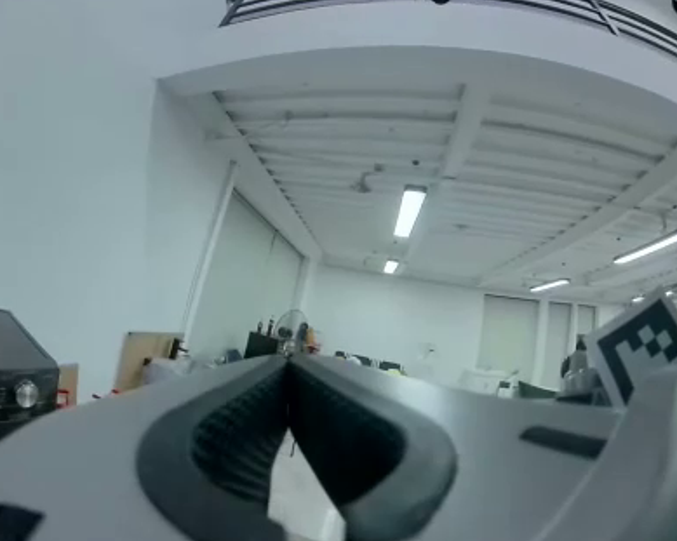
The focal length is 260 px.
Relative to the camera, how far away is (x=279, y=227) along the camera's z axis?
4031mm

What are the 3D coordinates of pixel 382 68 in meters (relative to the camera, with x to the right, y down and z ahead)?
(0.258, -0.982, 1.090)

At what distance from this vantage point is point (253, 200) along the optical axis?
307.7 cm

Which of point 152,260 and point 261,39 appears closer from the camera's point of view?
point 261,39

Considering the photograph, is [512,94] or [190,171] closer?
[512,94]

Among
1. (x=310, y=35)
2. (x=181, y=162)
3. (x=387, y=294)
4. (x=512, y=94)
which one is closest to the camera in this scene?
(x=310, y=35)

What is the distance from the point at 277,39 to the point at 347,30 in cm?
38.5

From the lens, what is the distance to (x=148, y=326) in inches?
63.97

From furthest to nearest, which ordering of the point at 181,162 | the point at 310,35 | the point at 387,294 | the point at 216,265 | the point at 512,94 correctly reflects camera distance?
the point at 387,294
the point at 216,265
the point at 181,162
the point at 512,94
the point at 310,35

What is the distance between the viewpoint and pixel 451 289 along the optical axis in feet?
20.76

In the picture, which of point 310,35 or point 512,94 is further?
point 512,94

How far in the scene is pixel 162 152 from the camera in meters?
1.42

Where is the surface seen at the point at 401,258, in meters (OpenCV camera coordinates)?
(1.162, -0.212, 4.940)

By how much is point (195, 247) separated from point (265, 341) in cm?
147.2

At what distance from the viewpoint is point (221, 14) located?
1488mm

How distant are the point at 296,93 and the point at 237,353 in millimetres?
2728

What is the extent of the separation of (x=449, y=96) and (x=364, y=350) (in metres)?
5.50

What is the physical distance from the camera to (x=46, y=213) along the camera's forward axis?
761 millimetres

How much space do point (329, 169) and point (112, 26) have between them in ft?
7.30

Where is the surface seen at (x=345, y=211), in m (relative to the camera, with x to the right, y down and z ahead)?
(0.111, -0.827, 3.667)

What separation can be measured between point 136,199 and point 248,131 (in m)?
1.25

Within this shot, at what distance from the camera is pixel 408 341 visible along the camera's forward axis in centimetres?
612.1

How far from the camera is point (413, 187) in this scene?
2097 mm
